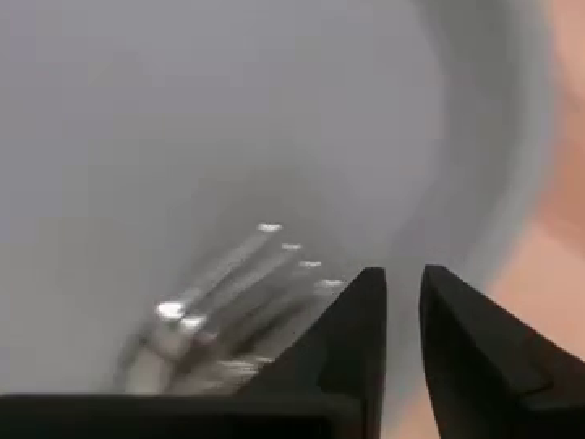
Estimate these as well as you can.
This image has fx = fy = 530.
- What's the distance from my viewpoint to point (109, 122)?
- Point (109, 122) sits about 5.7 inches away.
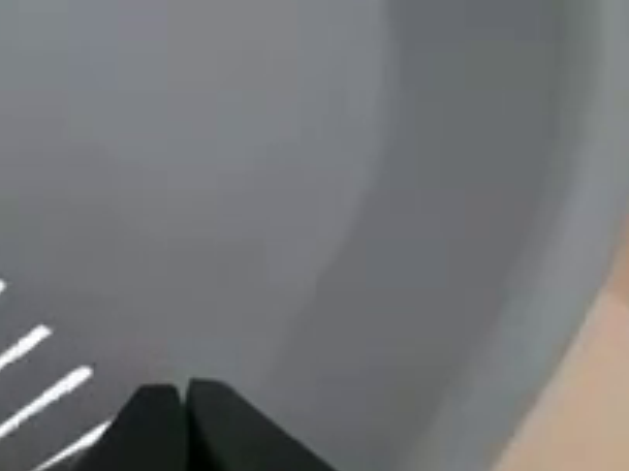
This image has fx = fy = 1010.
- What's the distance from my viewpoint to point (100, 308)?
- Point (100, 308) sits about 5.1 inches away.
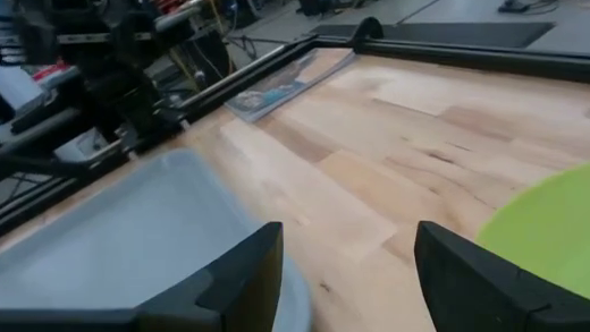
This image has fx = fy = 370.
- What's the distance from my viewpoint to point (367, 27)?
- Point (367, 27) sits about 25.9 inches away.
